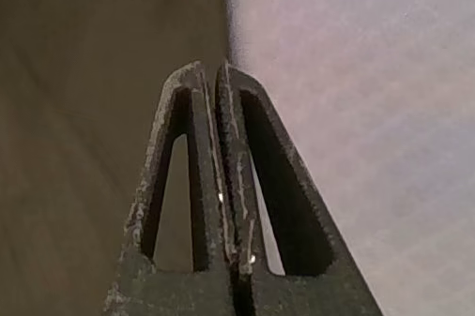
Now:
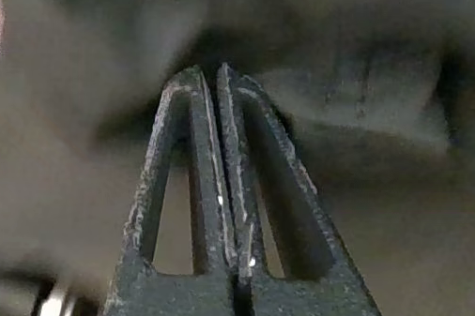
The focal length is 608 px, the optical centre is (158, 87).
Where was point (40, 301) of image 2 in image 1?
out of view
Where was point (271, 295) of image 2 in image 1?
on the gripper
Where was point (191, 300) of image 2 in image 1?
on the gripper
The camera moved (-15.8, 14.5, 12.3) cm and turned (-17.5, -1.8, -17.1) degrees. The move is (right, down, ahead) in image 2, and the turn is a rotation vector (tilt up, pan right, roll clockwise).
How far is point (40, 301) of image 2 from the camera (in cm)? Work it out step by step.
In image 1: out of view, so can't triangulate
Estimated depth: about 58.0 cm
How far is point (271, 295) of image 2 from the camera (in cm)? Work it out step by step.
In image 1: it moves with the camera, so can't triangulate
Estimated depth: about 7.6 cm
